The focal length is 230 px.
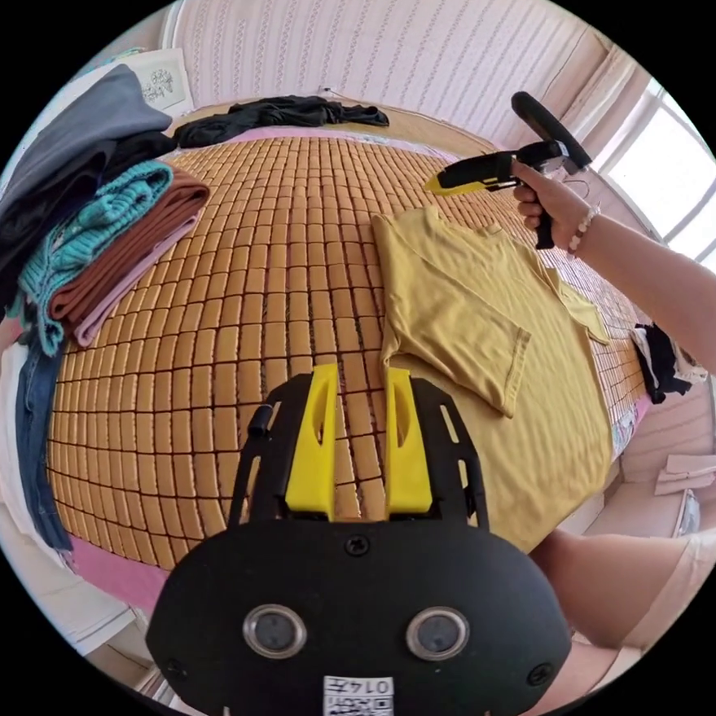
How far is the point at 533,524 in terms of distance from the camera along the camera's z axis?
0.218m

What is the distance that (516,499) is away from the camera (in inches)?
9.00

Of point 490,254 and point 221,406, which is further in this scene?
point 490,254

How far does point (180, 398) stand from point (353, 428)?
19.6 centimetres

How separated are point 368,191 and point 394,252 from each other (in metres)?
0.210

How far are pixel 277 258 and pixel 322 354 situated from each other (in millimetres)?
163

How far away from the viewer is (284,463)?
0.070 meters

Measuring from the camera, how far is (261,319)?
258mm

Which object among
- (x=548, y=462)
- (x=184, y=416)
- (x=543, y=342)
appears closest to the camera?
(x=184, y=416)

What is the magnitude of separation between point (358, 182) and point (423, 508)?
1.827ft

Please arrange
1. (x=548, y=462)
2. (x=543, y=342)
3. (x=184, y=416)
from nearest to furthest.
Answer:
1. (x=184, y=416)
2. (x=548, y=462)
3. (x=543, y=342)

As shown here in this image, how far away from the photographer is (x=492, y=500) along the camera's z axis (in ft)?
0.736

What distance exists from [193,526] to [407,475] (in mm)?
250

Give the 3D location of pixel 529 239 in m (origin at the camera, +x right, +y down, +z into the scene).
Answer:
(0.505, -0.360, 0.513)

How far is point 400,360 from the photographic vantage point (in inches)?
10.56

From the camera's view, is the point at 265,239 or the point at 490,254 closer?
the point at 265,239

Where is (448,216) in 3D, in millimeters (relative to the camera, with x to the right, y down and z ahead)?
(205, -327, 445)

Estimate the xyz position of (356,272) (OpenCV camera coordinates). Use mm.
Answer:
(-3, -120, 311)

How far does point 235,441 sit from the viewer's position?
20.3cm

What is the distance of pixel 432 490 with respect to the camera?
0.204 ft

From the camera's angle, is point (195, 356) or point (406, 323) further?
point (406, 323)

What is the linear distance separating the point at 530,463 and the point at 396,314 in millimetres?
288

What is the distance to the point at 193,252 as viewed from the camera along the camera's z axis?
0.926 feet
